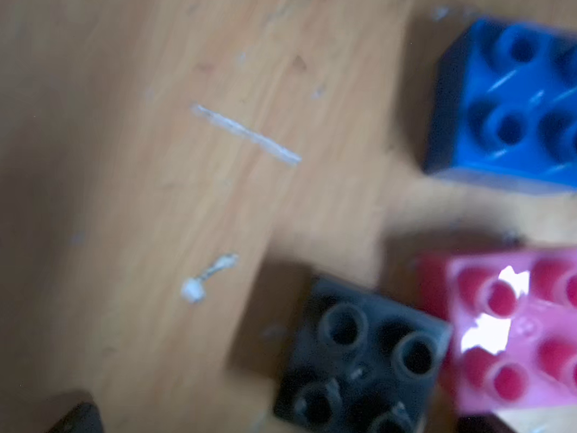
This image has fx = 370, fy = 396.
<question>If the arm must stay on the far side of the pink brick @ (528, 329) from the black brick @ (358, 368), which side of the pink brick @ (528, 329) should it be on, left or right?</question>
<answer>Right</answer>
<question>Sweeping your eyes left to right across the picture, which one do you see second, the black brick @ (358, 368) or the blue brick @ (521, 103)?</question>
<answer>The blue brick</answer>
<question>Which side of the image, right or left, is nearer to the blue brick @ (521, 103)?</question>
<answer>Right</answer>
